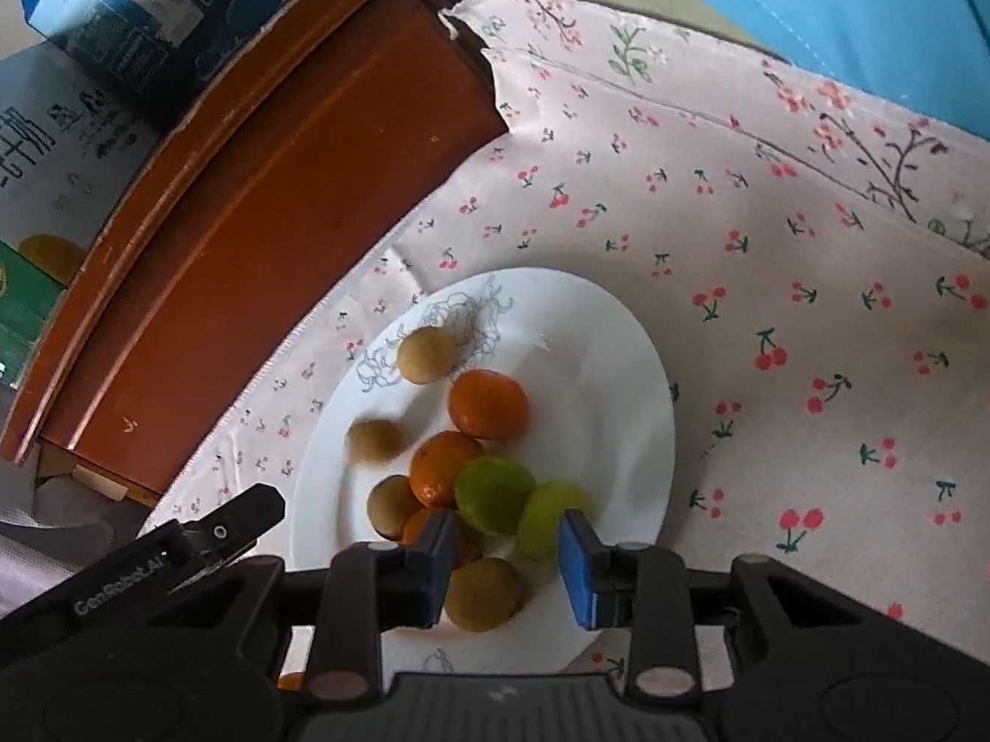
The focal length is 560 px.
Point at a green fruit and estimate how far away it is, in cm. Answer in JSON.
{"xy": [493, 487], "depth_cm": 19.6}
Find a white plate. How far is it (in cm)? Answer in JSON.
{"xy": [584, 359], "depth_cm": 22.8}
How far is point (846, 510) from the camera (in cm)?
14.7
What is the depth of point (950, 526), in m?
0.123
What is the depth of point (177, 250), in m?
0.308
